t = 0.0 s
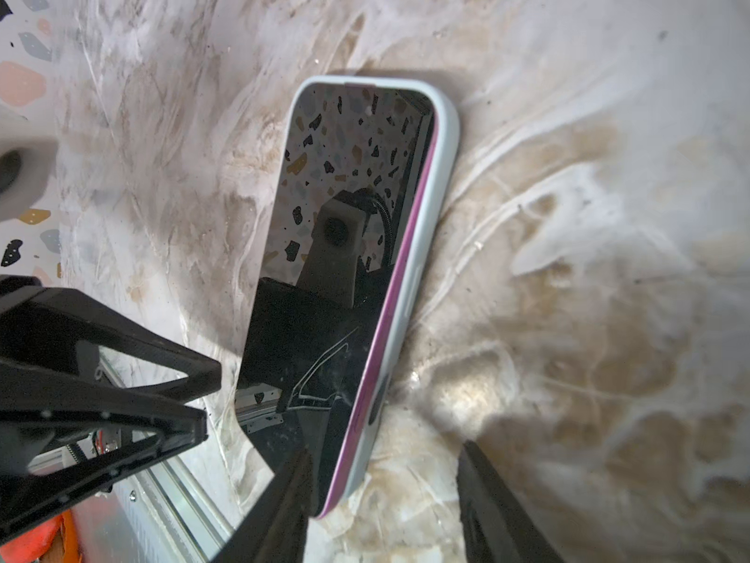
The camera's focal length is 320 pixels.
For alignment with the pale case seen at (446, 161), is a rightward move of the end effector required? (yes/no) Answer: yes
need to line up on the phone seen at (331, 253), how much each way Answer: 2 centimeters to the left and 4 centimeters up
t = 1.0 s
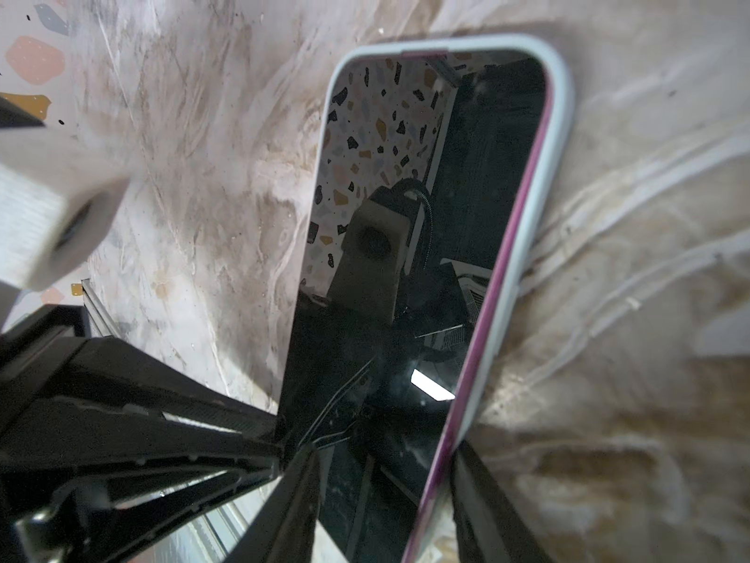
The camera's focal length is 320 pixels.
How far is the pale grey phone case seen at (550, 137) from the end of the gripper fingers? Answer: about 9 centimeters
